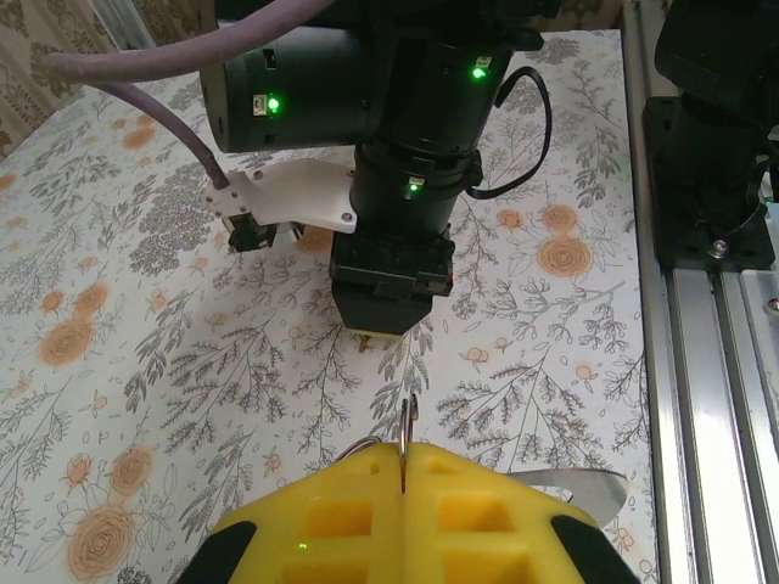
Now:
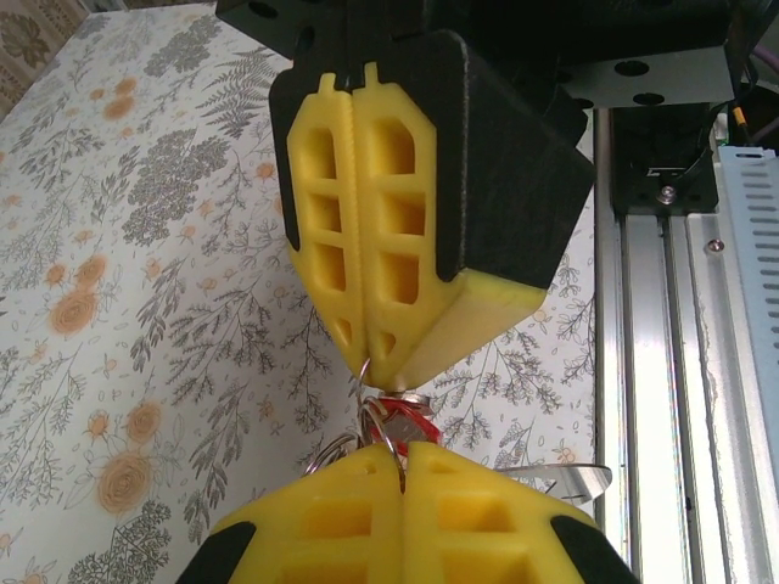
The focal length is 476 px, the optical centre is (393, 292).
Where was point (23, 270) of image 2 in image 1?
[18, 295]
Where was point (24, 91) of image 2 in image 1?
[46, 118]
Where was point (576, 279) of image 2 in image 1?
[622, 334]
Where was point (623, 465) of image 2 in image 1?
[691, 553]
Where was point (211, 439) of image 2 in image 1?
[206, 496]
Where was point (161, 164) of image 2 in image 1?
[177, 194]
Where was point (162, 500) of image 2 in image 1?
[143, 567]
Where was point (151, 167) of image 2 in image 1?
[166, 196]
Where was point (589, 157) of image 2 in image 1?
[630, 208]
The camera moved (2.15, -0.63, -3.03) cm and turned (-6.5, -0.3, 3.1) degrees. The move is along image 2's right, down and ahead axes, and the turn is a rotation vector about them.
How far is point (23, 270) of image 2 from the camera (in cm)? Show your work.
Same point in image 1: (18, 295)
Lens distortion: small
Without the rotation = (18, 295) rotated by (6.5, 0.3, -3.1) degrees = (20, 261)
Shift in y = 261 - 270 = -9 px, too small to triangulate
Depth: about 45.5 cm
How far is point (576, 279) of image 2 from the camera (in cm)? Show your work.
Same point in image 1: (622, 334)
Lens distortion: small
Without the rotation = (622, 334) rotated by (6.5, 0.3, -3.1) degrees = (625, 267)
Shift in x = 625 - 576 = 49 px
Pixels from centre = 625 - 393 = 232 px
Depth = (focal length * move right - pixels from centre * move ahead) / shift = (476 * 2.15 - 232 * (-3.03)) / 49 = (1023.4 - (-702.96)) / 49 = 1726.36 / 49 = 35.2 cm
